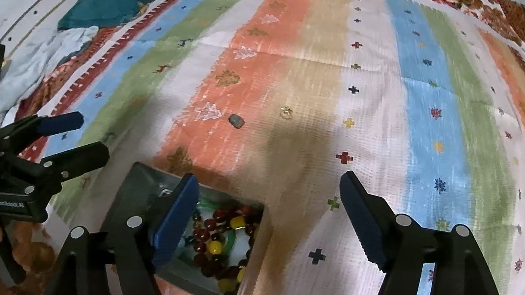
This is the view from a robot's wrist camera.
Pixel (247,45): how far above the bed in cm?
0.0 cm.

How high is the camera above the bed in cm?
23.3 cm.

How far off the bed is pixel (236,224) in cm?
1.9 cm.

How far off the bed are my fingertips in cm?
10.7 cm.

